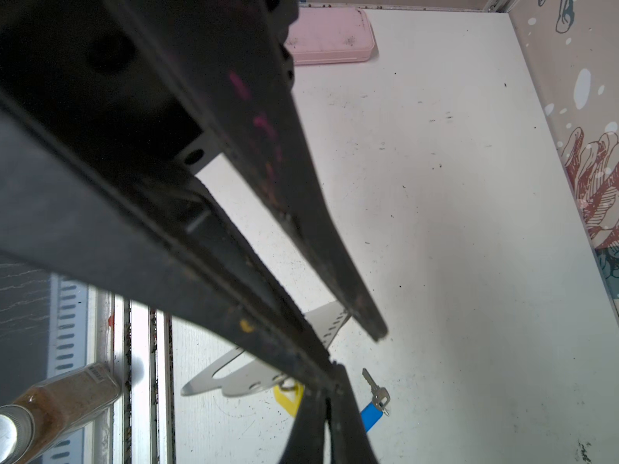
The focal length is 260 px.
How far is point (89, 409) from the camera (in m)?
0.266
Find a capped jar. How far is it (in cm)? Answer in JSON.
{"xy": [49, 405], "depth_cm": 23.5}
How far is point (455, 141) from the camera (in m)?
0.480
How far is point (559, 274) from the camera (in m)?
0.453
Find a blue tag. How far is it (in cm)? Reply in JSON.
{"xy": [372, 416], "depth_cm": 35.5}
